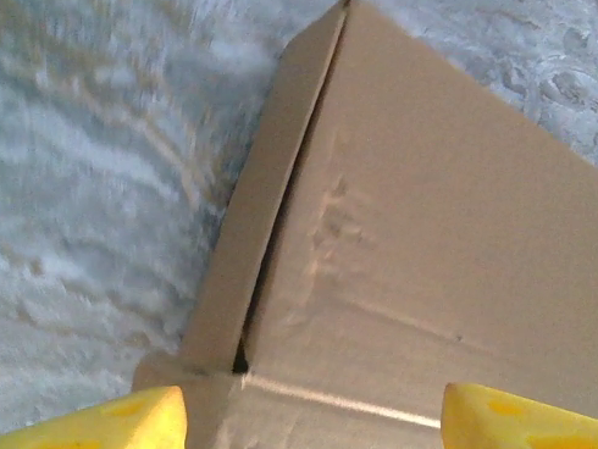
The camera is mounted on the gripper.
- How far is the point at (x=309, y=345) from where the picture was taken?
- I'd estimate 17.6 centimetres.
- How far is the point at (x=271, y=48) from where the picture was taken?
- I'd estimate 24.2 centimetres.
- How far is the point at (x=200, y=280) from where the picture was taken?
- I'd estimate 22.3 centimetres.
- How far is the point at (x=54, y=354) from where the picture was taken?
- I'd estimate 19.3 centimetres.
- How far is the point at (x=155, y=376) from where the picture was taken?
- I'd estimate 18.9 centimetres.
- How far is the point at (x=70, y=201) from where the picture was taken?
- I'd estimate 19.8 centimetres.
